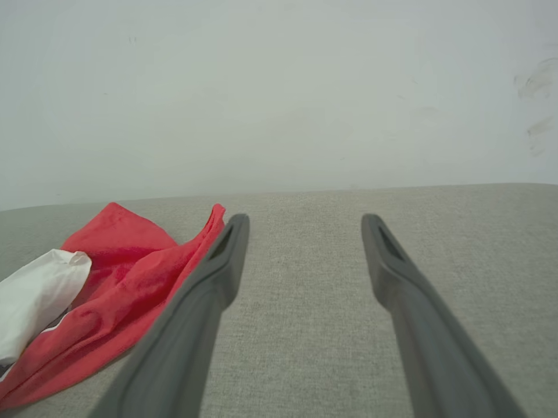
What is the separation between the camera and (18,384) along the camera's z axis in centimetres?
19.0

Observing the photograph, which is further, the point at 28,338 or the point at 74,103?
the point at 74,103

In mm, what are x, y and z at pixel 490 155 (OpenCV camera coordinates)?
(425, -109, 530)

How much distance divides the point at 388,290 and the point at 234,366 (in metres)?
0.16

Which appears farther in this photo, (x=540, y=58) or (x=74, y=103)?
(x=74, y=103)

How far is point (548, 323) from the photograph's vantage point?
18.5cm

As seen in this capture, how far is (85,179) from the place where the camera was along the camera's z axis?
29.39 inches

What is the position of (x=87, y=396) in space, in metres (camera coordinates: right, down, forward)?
(-0.130, 0.127, 0.195)

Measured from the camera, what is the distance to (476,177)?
556 millimetres

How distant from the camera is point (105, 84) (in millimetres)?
608

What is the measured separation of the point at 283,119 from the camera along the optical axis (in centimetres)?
57.5

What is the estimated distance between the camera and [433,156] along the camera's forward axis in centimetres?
55.4

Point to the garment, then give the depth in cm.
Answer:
(105, 273), 29.5 cm

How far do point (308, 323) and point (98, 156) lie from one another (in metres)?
0.70

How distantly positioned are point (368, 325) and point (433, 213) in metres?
0.19

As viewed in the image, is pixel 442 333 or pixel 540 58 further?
pixel 540 58

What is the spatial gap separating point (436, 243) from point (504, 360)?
12.5cm

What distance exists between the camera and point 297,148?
23.57 inches
